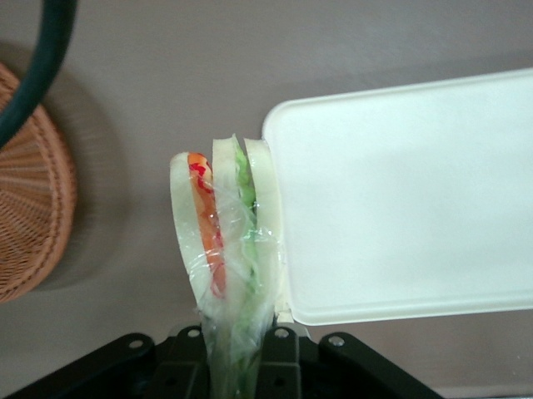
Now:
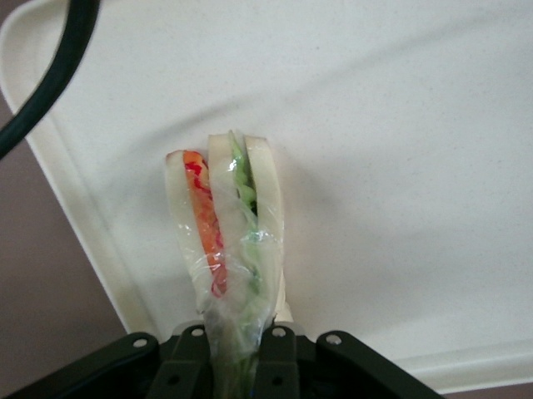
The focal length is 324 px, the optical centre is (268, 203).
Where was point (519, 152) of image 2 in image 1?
[486, 202]
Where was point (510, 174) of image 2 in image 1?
[481, 211]
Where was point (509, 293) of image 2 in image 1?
[472, 269]
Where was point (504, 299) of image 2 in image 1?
[469, 271]
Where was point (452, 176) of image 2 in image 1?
[456, 208]
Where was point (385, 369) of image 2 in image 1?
on the gripper
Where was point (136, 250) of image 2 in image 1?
[292, 220]
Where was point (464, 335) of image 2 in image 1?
[448, 288]
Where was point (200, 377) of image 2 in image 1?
on the gripper
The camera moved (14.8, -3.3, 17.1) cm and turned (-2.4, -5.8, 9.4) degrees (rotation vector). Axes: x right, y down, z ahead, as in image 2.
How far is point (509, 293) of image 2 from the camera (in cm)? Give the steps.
Match in image 1: (472, 269)
Lens distortion: small
With the camera's turn undone = (472, 269) rotated by (2.4, 5.8, -9.4) degrees = (527, 220)
Shift in y = 220 - 293 = -73 px
Pixels from centre = 220 - 203 = 17 px
Depth = (focal length * move down - pixels from centre * move ahead) / shift = (324 * (-3.3) - 17 * 17.1) / (-73) = (-1069.2 - 290.7) / (-73) = -1359.9 / (-73) = 18.6 cm
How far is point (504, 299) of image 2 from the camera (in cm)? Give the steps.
Match in image 1: (469, 271)
Lens distortion: small
With the camera's turn undone = (469, 271) rotated by (2.4, 5.8, -9.4) degrees = (524, 223)
Shift in y = 223 - 299 = -76 px
Pixels from centre = 223 - 203 = 20 px
Depth = (focal length * move down - pixels from centre * move ahead) / shift = (324 * (-3.3) - 20 * 17.1) / (-76) = (-1069.2 - 342) / (-76) = -1411.2 / (-76) = 18.6 cm
